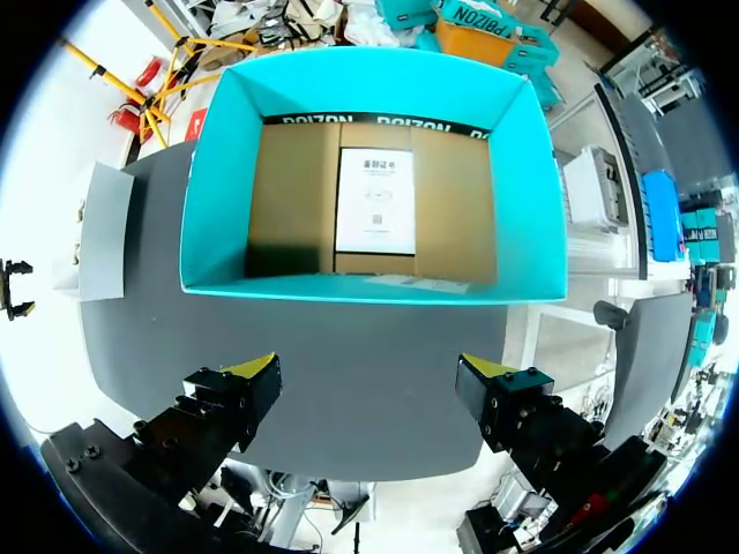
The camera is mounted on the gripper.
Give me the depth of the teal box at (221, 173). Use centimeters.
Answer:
24.6 centimeters
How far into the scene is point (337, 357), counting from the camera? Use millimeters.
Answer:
352 millimeters
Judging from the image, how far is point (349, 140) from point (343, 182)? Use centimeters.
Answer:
7.5 centimeters
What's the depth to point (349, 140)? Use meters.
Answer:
0.343 meters
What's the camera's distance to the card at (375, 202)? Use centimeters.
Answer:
34.6 centimeters
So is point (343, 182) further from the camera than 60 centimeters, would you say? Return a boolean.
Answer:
False
